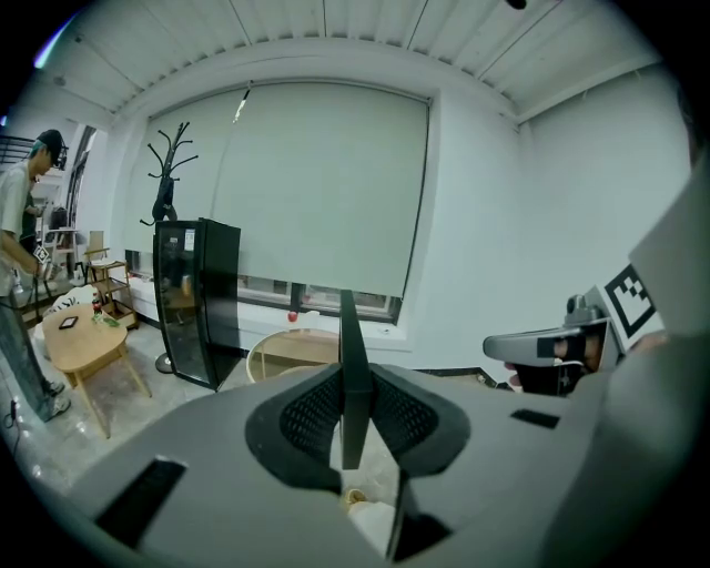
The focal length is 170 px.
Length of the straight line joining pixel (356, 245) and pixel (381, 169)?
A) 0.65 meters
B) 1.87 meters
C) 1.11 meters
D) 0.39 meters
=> A) 0.65 meters
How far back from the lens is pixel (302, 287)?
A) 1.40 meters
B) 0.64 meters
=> A) 1.40 meters
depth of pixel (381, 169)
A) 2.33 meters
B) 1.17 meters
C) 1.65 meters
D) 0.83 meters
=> B) 1.17 meters
